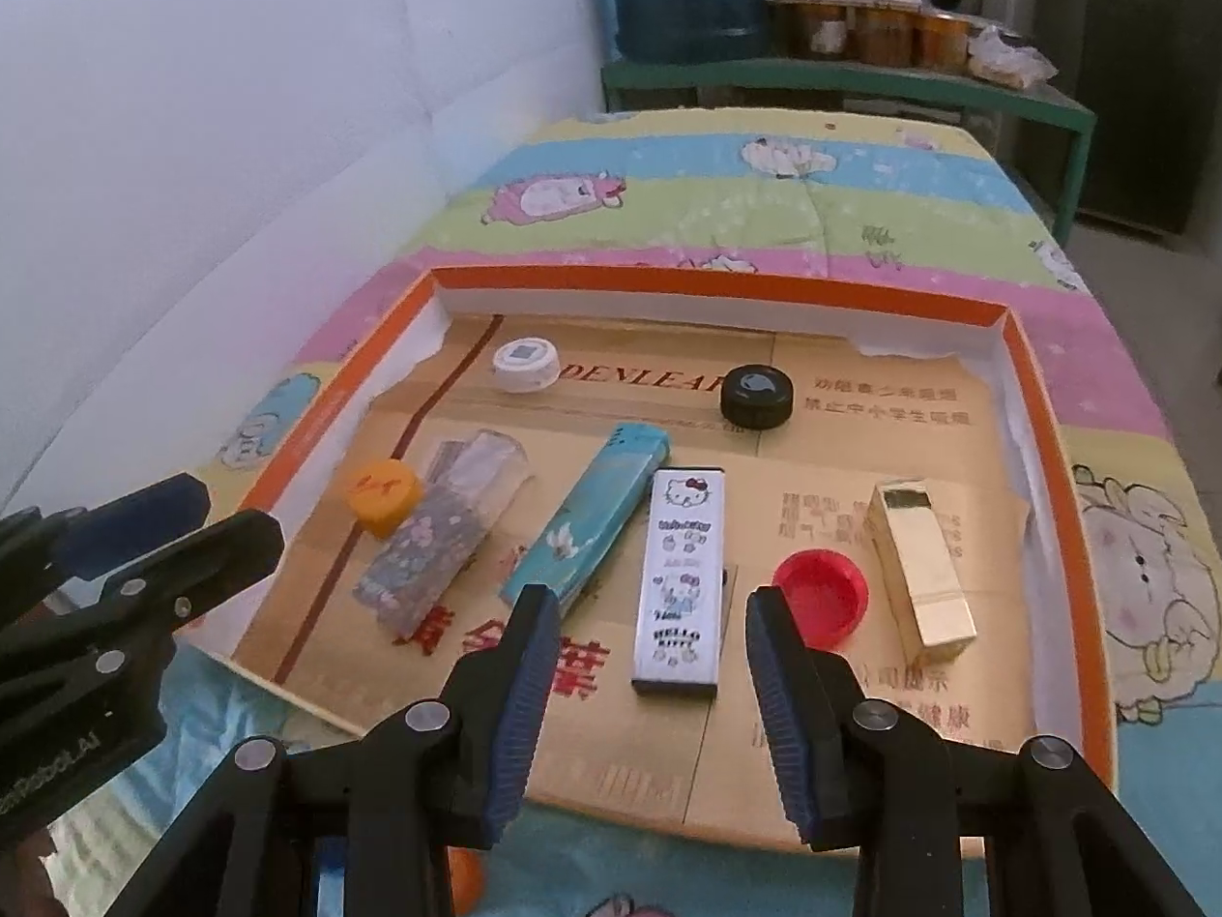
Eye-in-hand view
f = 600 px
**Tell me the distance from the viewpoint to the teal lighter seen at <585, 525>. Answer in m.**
0.19m

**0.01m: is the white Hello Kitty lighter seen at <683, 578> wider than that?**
Yes

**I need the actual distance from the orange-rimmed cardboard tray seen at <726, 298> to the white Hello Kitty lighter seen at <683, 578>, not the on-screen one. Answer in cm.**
15cm

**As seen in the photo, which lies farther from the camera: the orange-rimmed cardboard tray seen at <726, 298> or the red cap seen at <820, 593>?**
The orange-rimmed cardboard tray

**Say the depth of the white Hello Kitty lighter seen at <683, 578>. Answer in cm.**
18cm

